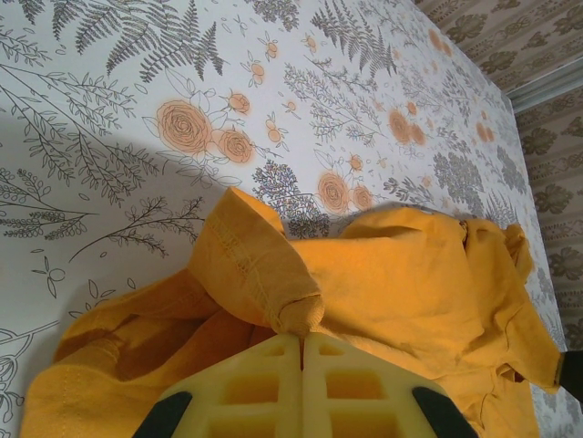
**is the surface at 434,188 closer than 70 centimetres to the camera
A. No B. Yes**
B

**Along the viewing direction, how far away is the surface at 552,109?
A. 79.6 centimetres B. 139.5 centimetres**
A

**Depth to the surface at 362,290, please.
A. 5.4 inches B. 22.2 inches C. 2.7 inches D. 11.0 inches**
D

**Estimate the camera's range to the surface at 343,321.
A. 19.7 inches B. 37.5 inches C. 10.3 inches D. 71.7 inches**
C

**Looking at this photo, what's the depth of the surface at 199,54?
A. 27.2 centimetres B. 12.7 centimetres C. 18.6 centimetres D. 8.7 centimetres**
A

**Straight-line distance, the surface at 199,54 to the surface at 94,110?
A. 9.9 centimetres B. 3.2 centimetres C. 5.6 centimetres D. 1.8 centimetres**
A

